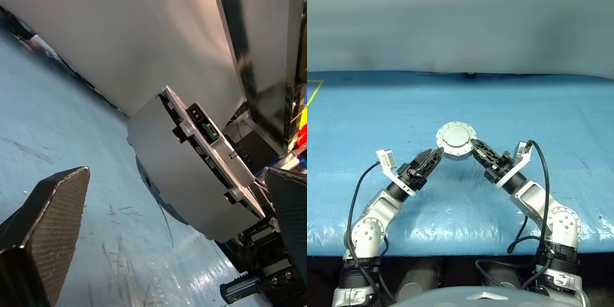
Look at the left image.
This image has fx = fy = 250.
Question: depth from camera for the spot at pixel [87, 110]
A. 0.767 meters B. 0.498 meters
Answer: B.

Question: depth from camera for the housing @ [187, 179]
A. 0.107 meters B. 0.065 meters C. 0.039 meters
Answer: A.

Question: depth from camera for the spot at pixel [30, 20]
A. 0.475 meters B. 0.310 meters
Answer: A.

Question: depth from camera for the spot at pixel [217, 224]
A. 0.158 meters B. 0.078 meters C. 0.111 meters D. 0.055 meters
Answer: C.

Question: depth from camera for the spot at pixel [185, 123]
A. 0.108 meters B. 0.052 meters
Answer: A.

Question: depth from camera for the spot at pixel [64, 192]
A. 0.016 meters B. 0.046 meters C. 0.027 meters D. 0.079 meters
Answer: D.

